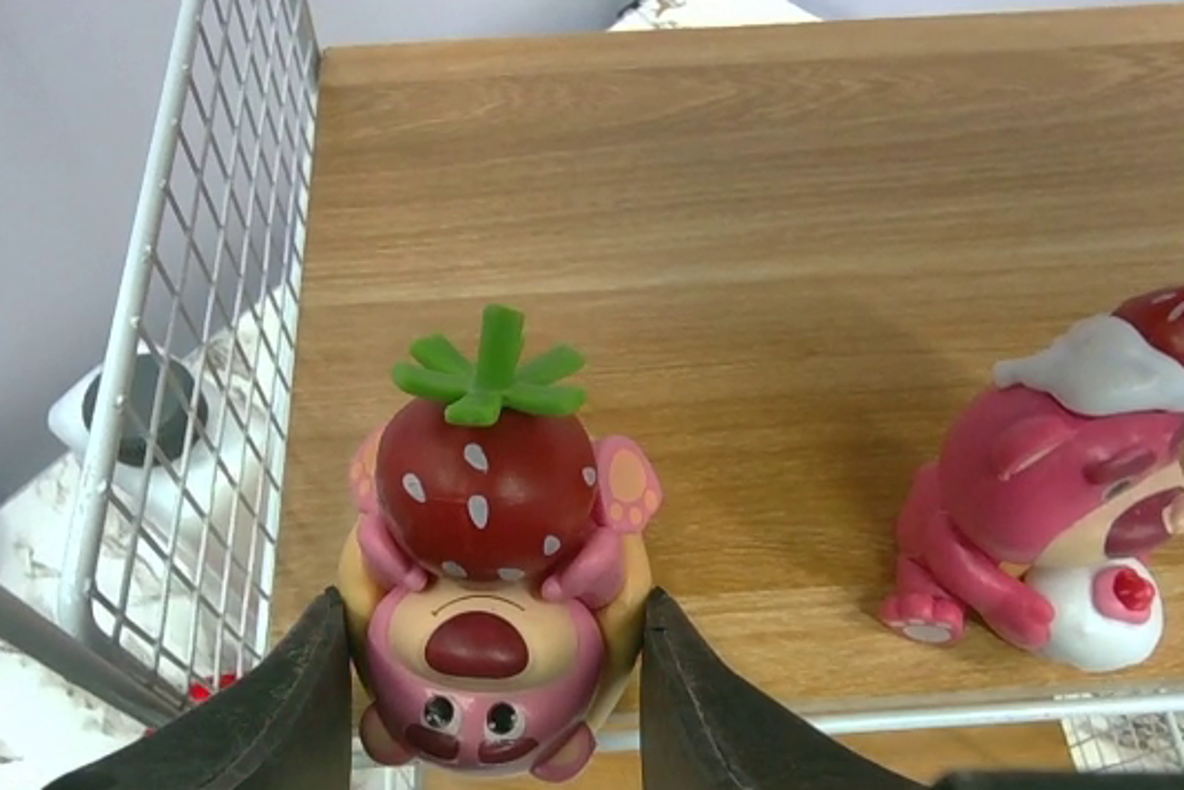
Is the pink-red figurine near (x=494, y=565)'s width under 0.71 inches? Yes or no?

no

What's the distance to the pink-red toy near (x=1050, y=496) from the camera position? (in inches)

about 4.8 inches

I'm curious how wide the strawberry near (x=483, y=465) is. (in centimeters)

about 2.9 centimeters

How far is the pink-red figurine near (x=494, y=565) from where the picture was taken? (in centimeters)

about 11.8 centimeters

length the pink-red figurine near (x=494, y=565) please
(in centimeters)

about 6.5 centimeters

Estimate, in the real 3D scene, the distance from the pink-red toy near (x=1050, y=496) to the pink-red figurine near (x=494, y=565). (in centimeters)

about 7.8 centimeters

